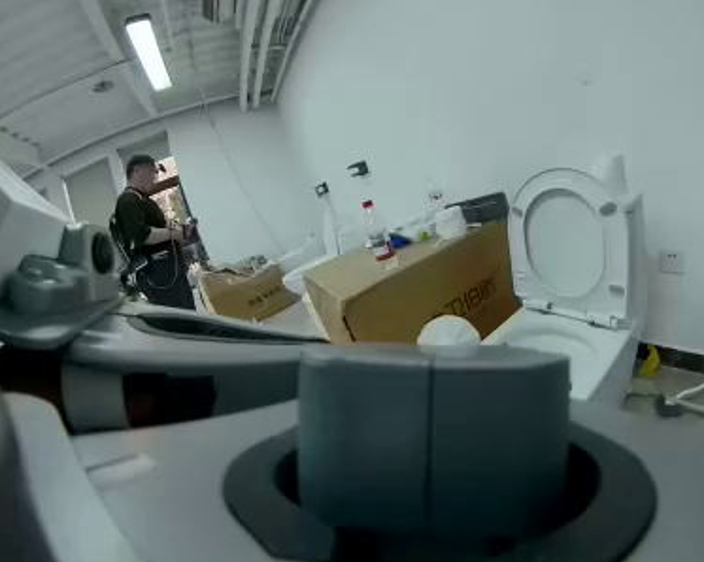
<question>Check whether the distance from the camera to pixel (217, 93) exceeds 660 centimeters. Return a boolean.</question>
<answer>false</answer>
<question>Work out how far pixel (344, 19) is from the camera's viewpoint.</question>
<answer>149.6 centimeters</answer>
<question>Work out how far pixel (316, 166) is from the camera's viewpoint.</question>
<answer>306.8 centimeters</answer>
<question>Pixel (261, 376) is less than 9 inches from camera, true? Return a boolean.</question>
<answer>true</answer>
